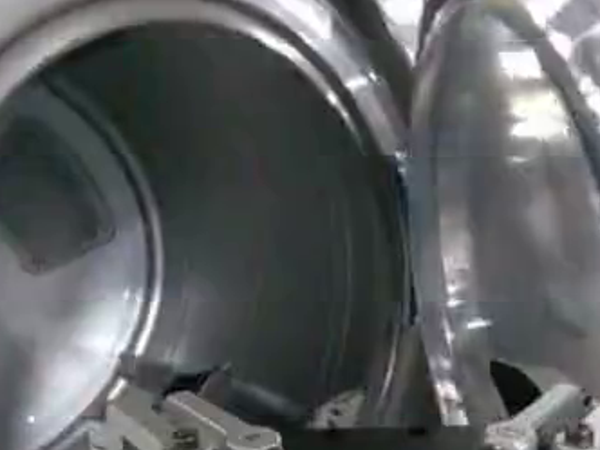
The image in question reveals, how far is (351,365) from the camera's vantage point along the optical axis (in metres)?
0.621

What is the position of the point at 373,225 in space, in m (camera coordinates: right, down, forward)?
(0.072, 0.000, 0.580)

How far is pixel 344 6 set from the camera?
51.8 centimetres

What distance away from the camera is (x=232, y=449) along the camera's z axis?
140mm

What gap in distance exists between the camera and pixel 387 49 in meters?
0.552

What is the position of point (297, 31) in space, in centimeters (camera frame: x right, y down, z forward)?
(-0.1, -15.8, 49.4)

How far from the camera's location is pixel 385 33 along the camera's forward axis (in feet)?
1.792

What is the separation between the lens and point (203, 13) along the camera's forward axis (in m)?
0.428

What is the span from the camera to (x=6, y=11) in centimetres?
33.3

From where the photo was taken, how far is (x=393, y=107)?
0.568m

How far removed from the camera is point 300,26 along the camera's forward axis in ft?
1.628
